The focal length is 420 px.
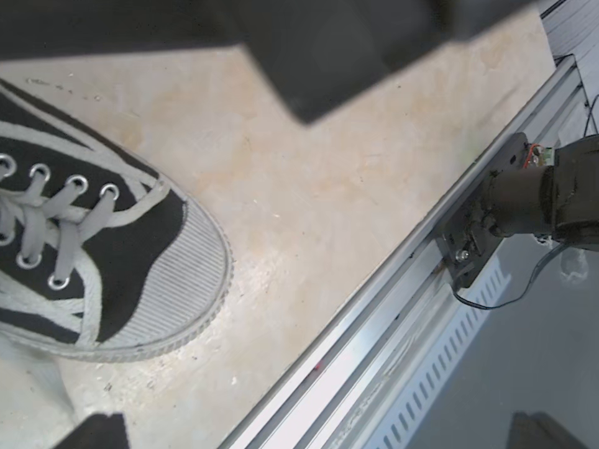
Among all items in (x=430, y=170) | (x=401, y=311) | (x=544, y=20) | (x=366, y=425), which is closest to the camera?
(x=366, y=425)

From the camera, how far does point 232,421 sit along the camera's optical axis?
0.28 metres

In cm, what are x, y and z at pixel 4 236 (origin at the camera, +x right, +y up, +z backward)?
(-11.7, -0.4, -16.8)

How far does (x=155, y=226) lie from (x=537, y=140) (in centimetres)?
49.2

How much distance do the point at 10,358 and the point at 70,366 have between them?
27 mm

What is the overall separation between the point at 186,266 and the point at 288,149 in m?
0.12

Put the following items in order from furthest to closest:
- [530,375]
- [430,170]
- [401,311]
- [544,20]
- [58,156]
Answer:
[544,20], [530,375], [430,170], [401,311], [58,156]

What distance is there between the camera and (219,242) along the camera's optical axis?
0.761ft

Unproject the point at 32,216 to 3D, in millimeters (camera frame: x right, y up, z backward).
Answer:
(-110, 4, -174)

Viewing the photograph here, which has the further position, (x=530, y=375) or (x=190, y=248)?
(x=530, y=375)

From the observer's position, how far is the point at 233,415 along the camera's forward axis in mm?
275

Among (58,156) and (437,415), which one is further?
(437,415)

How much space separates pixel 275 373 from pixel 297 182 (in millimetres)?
124

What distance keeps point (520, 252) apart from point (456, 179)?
13.6cm

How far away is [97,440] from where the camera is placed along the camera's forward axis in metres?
0.09

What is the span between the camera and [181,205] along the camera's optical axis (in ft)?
0.72

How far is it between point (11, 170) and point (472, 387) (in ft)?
1.39

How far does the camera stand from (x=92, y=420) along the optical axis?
8.9cm

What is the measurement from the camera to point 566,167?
0.35 m

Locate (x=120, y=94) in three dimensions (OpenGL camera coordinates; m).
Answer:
(-0.101, 0.069, -0.232)

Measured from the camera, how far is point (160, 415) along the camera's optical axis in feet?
0.81

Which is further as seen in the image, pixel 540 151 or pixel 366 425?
pixel 540 151

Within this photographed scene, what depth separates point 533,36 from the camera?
527 mm
